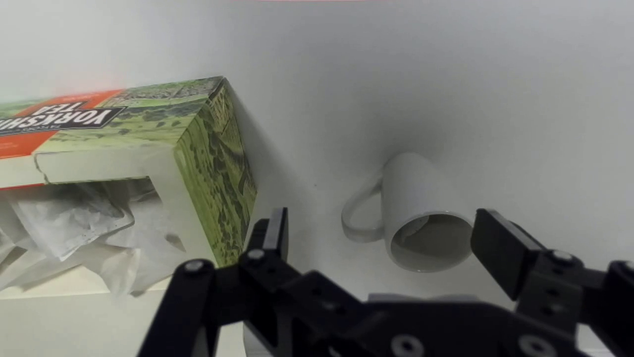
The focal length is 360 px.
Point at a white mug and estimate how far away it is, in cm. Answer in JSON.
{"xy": [426, 226], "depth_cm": 31.6}
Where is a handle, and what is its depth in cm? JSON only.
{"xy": [362, 234], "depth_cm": 28.9}
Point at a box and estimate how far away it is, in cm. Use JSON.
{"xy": [155, 132], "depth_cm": 22.7}
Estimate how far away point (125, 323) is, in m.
0.321
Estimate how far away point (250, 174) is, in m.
0.362
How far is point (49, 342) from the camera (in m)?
0.341
